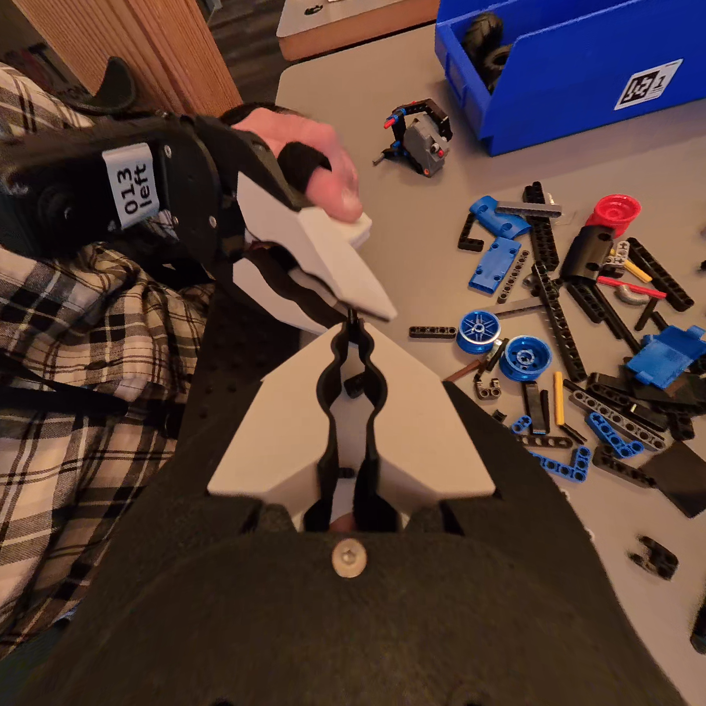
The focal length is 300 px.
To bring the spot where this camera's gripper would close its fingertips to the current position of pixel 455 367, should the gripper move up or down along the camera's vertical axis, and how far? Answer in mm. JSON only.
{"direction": "down", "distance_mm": 27}

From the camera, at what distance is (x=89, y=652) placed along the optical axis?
0.139 feet

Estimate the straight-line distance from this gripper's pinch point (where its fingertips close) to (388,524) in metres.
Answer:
0.146

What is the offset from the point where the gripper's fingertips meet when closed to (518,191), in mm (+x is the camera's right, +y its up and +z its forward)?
(168, 150, 149)

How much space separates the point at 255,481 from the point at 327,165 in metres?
0.162

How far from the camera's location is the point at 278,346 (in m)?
0.266

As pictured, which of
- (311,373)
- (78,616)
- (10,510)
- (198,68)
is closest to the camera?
(78,616)

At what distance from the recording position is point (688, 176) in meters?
0.266

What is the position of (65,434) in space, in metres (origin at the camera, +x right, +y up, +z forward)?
(-0.203, -0.057, 0.209)

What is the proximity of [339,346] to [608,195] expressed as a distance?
292mm

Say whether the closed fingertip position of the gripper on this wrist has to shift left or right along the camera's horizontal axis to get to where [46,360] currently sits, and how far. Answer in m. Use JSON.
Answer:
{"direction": "left", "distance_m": 0.222}

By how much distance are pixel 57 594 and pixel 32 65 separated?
3224 millimetres

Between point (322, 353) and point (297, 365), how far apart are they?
0.011 m

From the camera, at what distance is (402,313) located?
0.273 m

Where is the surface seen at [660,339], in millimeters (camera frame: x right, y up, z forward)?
(214, 9, 206)

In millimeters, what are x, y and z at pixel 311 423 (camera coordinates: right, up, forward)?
(-11, -19, 79)

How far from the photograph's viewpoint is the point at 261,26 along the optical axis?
2564 mm

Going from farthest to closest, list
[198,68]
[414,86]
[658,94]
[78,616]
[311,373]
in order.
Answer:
1. [198,68]
2. [414,86]
3. [658,94]
4. [311,373]
5. [78,616]

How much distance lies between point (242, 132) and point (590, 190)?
317mm

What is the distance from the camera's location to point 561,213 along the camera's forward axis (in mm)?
264

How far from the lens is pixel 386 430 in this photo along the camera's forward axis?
78mm

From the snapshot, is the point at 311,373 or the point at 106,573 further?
the point at 311,373

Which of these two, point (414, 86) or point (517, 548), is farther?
point (414, 86)

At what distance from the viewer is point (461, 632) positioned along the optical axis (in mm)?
42

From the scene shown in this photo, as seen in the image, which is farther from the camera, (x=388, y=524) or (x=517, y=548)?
(x=388, y=524)

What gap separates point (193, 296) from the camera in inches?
17.41

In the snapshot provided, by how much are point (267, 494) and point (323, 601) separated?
0.079 feet
